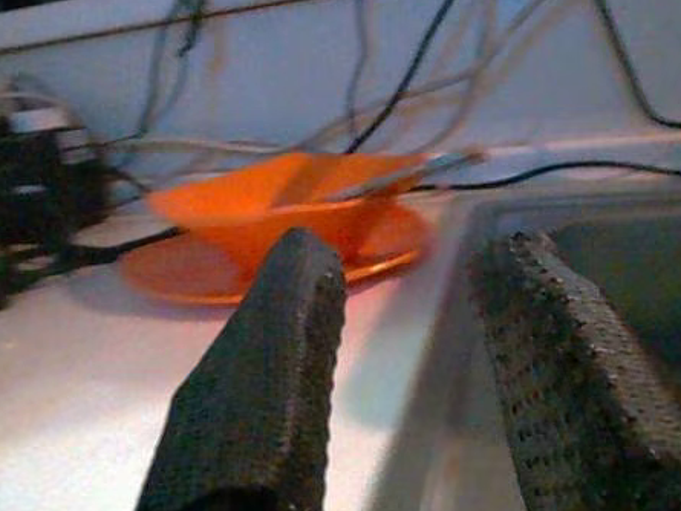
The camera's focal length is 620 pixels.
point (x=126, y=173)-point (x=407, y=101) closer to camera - Point (x=407, y=101)
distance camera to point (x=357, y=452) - 240 mm
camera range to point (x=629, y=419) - 61 mm
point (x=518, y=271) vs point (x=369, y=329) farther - Point (x=369, y=329)
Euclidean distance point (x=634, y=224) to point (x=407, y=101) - 237 mm
